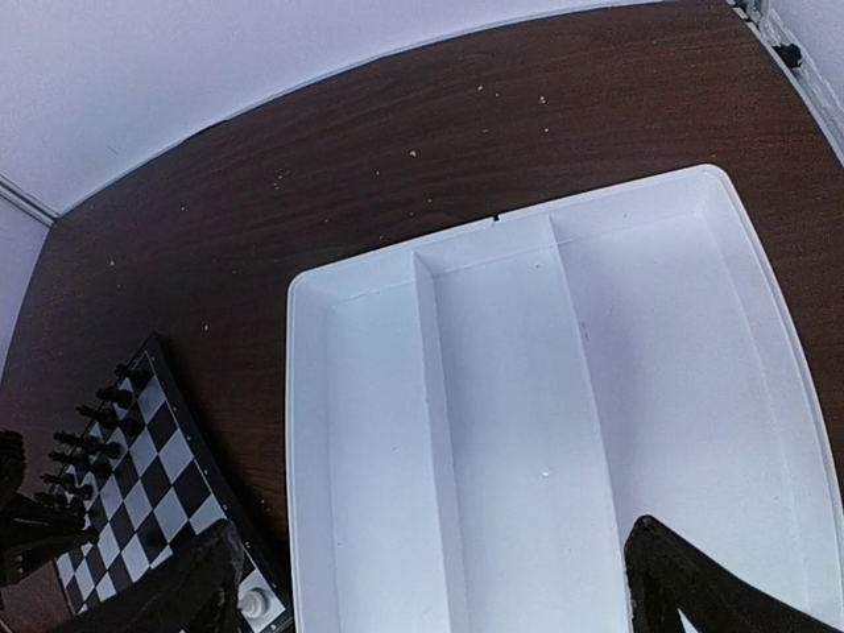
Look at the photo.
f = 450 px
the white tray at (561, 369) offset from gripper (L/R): 7.0 cm to the right.
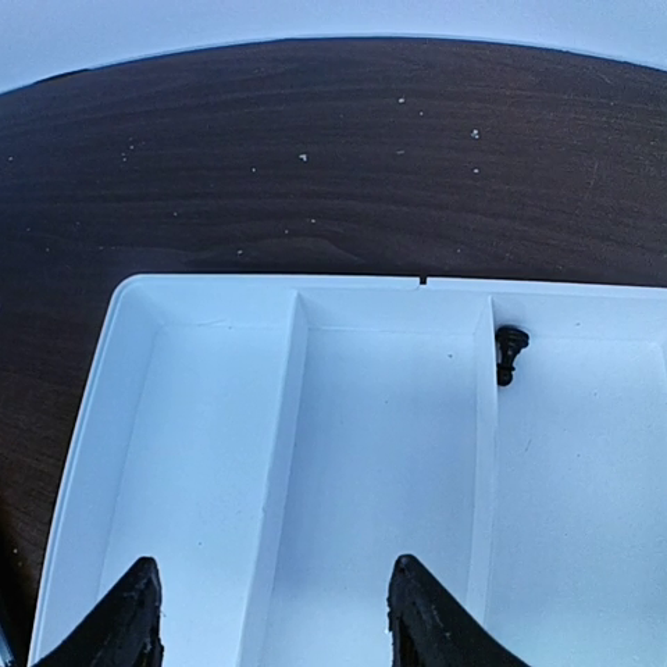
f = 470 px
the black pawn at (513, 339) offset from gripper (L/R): 10.4 cm to the right.
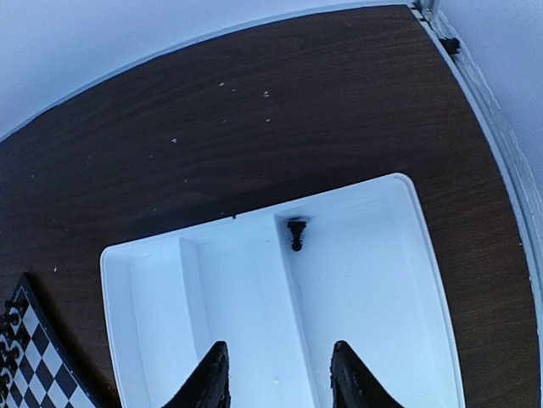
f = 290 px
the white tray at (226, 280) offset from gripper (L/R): 4.3 cm to the left.
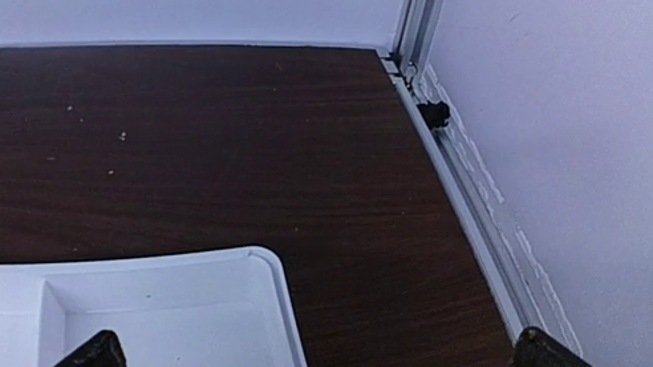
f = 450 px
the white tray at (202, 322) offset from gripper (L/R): 5.4 cm to the left.
